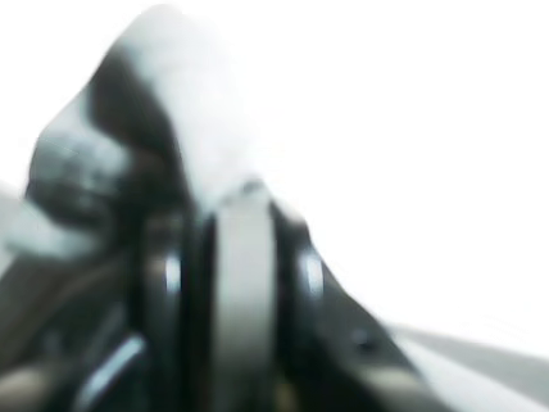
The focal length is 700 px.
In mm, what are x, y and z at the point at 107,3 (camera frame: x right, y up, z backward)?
(-89, 106, -374)

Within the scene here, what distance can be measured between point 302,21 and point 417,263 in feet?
0.498

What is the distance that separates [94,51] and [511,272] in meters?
0.258

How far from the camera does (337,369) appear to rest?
0.278ft

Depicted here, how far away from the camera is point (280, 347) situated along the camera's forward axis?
0.320 ft

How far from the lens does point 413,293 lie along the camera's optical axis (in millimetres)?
380

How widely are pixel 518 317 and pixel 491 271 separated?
2.9cm

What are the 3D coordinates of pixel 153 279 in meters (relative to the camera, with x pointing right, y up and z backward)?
(-0.017, -0.010, -0.096)

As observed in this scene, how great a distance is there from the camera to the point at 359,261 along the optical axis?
14.80 inches

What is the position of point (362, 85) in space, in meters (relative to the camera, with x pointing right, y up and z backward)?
(0.048, 0.067, -0.410)

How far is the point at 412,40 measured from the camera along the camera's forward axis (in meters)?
0.432

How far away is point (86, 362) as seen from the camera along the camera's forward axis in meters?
0.080

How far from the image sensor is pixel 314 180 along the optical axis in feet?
1.252

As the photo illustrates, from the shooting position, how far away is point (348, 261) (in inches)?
14.71

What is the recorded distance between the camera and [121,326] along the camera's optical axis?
0.293 ft
